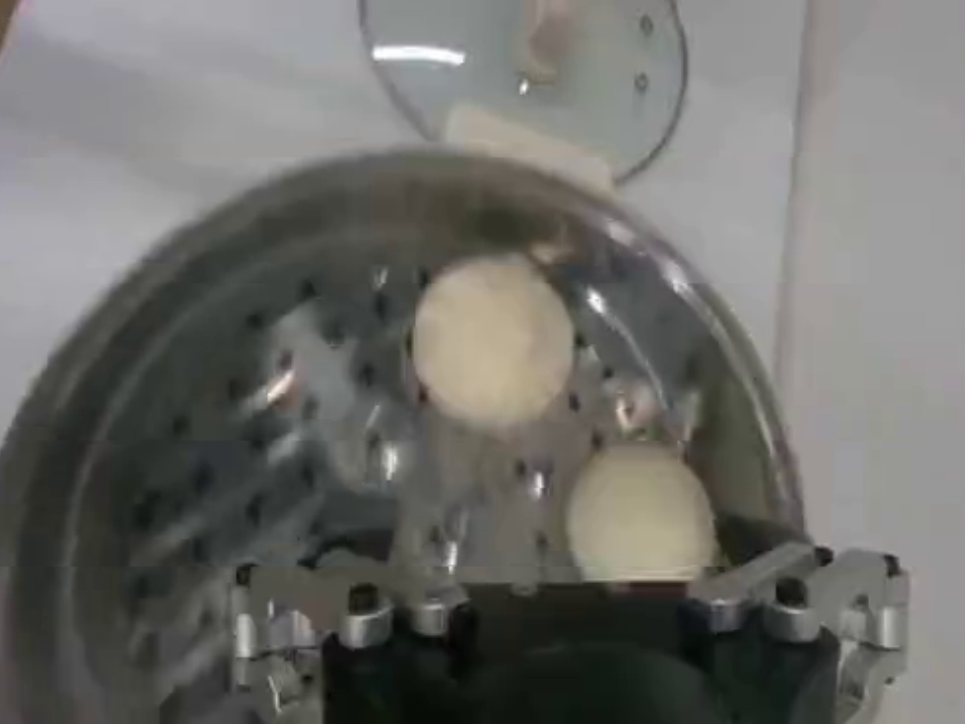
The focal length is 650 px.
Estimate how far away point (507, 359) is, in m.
0.276
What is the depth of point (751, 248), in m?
0.577
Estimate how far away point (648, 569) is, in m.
0.284
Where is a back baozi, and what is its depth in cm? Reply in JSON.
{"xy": [493, 341], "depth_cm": 27.5}
